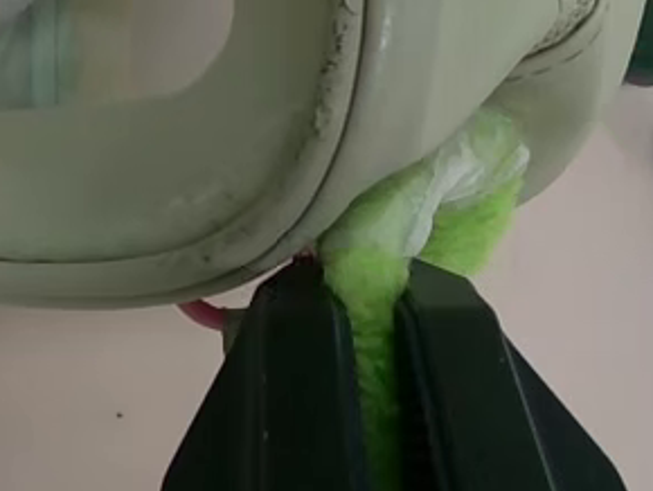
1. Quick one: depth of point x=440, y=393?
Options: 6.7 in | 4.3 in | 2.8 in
2.8 in
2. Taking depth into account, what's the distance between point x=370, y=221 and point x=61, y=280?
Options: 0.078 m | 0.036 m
0.036 m
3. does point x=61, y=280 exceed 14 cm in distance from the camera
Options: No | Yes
No
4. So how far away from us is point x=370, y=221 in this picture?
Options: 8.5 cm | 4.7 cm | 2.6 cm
8.5 cm
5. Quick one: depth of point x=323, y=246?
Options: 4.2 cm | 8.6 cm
8.6 cm
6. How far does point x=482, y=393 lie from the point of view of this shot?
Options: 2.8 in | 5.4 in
2.8 in
